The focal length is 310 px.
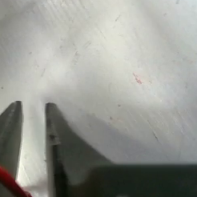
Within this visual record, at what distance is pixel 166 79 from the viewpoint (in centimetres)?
13.3

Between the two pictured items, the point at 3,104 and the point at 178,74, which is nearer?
the point at 178,74

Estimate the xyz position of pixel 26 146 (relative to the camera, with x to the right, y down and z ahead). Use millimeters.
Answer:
(-39, 26, 168)

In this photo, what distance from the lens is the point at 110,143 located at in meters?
0.145

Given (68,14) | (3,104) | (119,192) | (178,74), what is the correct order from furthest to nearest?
1. (3,104)
2. (68,14)
3. (178,74)
4. (119,192)

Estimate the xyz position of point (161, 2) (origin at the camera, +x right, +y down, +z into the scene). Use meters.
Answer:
(0.026, -0.040, 0.133)

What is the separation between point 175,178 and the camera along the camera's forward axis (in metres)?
0.036

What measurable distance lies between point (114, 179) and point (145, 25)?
0.110 metres

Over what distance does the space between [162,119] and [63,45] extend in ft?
0.194

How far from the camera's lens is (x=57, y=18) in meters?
0.157

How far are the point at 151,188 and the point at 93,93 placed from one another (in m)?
0.114

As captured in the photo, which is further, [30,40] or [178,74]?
[30,40]

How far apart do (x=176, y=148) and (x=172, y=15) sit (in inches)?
2.09

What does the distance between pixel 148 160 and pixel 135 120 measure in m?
0.017

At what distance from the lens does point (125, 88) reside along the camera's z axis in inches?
5.55

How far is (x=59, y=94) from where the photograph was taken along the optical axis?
0.157 metres

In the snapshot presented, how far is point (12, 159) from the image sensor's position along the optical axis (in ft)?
0.341

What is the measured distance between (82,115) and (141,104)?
0.096 ft

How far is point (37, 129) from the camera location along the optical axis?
16.4 centimetres

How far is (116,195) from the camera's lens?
3.4 cm

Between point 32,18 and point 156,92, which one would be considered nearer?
point 156,92

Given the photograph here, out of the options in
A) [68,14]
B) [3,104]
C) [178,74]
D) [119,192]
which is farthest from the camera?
[3,104]

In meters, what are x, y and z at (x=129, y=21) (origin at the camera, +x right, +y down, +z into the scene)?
(0.013, -0.034, 0.139)
